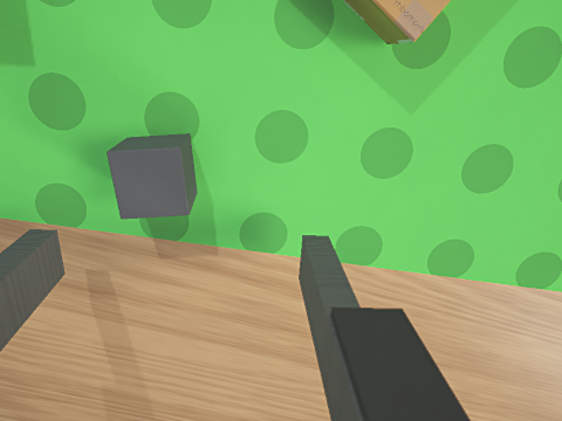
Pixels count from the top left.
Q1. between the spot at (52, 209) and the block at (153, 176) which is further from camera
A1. I'd go with the spot at (52, 209).

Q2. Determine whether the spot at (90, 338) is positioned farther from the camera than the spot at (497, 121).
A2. yes

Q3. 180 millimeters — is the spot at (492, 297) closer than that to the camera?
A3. no

